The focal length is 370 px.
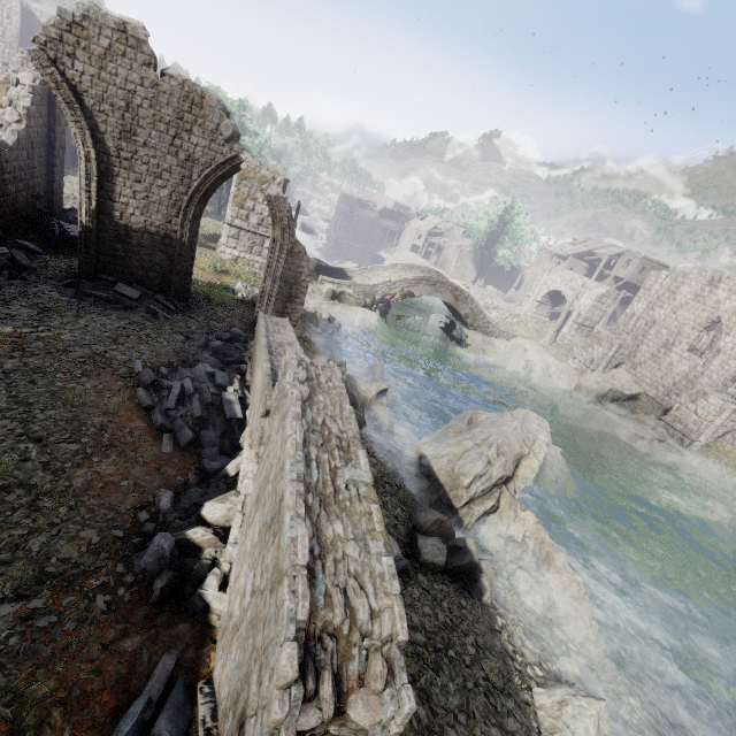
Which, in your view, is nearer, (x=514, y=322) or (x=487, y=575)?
(x=487, y=575)

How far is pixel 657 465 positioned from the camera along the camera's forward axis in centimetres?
2114

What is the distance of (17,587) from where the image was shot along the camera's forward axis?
4215 mm

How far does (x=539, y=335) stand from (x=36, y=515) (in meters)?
39.1

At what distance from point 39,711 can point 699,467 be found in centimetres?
2900

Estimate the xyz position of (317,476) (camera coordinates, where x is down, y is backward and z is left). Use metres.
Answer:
(1.03, -3.49, 0.47)

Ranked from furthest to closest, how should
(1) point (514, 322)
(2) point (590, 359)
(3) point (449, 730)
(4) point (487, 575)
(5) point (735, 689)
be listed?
(1) point (514, 322) → (2) point (590, 359) → (5) point (735, 689) → (4) point (487, 575) → (3) point (449, 730)

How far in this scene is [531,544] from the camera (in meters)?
10.5

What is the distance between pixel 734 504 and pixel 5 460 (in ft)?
92.5

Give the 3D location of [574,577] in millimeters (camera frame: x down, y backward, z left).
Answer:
(5315, -9320, -5228)

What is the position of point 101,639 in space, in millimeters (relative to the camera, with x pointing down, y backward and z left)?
(2979, -4031, 2916)

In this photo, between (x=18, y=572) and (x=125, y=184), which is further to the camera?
(x=125, y=184)

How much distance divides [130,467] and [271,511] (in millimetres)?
4261

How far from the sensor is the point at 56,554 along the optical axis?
4.66 m

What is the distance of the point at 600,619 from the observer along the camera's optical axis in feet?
34.7

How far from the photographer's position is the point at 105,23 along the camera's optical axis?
9.64 meters

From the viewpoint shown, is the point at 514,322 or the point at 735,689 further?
the point at 514,322

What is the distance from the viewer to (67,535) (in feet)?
16.2

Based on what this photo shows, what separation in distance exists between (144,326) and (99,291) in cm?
227

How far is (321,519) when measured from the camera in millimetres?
3078

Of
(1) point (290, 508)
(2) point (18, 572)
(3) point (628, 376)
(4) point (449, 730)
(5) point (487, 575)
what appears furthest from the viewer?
(3) point (628, 376)

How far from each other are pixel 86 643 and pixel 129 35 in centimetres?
1373

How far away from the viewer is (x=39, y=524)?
4.92 meters
